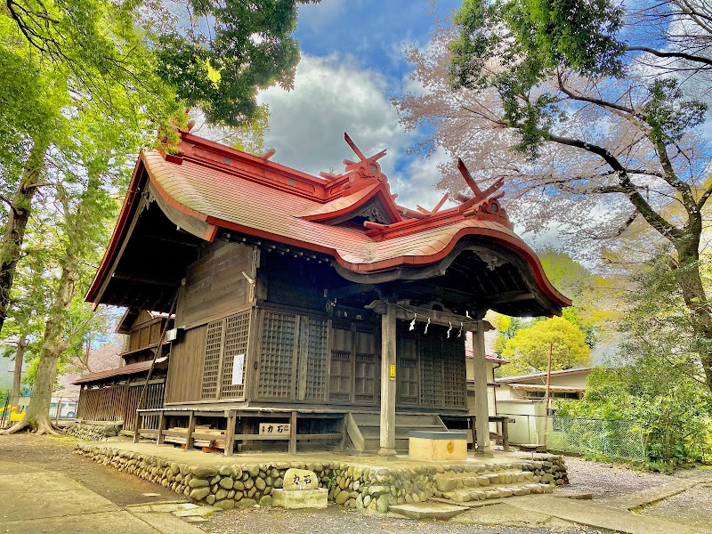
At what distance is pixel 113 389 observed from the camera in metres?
18.2

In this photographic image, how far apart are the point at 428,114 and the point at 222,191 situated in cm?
643

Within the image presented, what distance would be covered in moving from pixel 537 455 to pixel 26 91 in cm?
1094

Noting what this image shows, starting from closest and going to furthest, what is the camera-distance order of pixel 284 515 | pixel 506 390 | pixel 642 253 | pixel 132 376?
pixel 284 515
pixel 642 253
pixel 132 376
pixel 506 390

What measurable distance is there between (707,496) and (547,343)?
24767 millimetres

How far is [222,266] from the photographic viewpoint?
10.5 meters

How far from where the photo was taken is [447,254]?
8023 millimetres

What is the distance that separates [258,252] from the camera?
893 centimetres

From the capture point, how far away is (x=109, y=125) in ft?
31.3

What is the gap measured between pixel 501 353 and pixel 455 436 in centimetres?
3665

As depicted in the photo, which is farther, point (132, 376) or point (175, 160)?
point (132, 376)

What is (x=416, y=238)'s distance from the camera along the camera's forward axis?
28.9 feet

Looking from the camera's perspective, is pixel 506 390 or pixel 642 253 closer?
pixel 642 253

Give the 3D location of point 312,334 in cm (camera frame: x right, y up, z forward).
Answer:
(-83, -129, 948)

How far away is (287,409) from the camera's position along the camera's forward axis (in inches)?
326

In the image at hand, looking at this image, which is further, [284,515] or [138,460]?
[138,460]

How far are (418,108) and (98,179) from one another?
26.9 feet

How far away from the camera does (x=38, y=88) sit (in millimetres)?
7648

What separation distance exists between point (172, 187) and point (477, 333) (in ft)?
22.0

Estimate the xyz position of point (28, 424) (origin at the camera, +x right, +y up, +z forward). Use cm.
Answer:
(-1260, -607, 1895)

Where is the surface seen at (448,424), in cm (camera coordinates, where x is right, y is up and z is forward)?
(210, -358, 1125)

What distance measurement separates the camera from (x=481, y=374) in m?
10.3

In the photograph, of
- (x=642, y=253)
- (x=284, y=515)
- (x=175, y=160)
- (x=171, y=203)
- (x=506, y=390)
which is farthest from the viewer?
(x=506, y=390)
